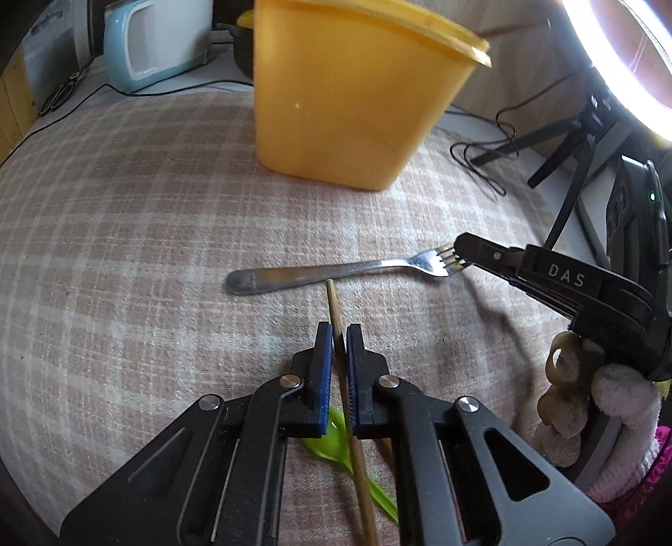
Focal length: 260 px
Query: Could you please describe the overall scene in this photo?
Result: A black two-jawed gripper reaches over a table covered with a checked cloth, where a fork, a thin wooden stick and a green utensil are lying. A yellow container stands behind them, with a white and light blue object further back. On the right, a gloved hand holds a black device near a bright ring-shaped light.
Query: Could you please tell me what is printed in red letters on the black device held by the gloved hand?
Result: The letters are white, not red; they read "DAS".
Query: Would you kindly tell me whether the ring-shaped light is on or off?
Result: The ring-shaped light is on.
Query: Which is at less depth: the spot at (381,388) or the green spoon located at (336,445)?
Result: The spot at (381,388).
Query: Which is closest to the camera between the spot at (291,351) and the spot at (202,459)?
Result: The spot at (202,459).
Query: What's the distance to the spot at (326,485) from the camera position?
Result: 0.102 meters.
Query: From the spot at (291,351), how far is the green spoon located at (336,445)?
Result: 0.057 meters.
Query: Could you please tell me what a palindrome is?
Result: A palindrome is a word or phrase that reads the same forwards and backwards, such as "level".
